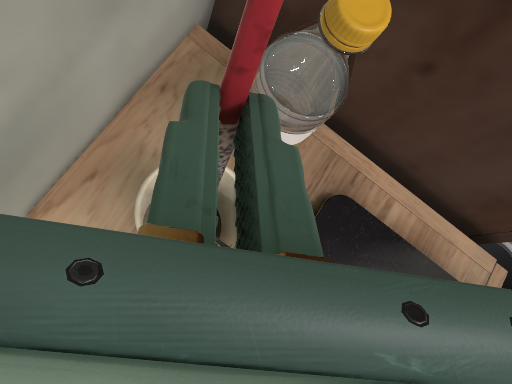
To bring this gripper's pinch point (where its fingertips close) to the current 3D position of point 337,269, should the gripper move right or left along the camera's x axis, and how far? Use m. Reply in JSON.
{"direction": "right", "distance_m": 0.024}

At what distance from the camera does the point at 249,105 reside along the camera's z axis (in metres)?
0.137

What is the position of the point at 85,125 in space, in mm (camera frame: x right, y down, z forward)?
(-135, -53, 339)

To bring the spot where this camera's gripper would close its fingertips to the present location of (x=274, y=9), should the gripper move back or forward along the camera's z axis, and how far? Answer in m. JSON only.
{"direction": "back", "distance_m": 0.042}

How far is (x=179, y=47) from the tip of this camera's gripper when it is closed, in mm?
292

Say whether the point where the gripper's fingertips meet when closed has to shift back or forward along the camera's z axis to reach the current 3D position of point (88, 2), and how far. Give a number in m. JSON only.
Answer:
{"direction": "forward", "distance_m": 0.070}

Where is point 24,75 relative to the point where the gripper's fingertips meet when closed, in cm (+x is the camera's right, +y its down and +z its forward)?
(-10.5, -3.0, 6.3)

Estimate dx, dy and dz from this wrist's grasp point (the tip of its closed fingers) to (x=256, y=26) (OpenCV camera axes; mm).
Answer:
(10, -16, -37)

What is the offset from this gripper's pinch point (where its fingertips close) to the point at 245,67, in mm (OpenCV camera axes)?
(7, -9, -23)

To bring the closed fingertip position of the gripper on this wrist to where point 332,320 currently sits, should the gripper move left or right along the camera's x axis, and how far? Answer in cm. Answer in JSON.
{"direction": "right", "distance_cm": 2.1}

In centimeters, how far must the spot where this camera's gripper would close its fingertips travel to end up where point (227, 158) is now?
3.2

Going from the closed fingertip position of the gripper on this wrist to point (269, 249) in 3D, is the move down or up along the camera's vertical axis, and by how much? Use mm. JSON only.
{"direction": "down", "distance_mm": 40}

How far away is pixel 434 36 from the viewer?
12.19 inches

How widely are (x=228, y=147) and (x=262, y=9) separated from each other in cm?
6.9

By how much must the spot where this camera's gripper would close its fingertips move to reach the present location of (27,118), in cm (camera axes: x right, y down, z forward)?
(-12.1, -1.4, 9.5)

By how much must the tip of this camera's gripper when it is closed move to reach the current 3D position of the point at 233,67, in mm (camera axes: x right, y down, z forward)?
(3, -9, -23)

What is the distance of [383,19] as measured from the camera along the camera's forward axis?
211 millimetres

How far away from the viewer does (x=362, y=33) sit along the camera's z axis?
20.8cm
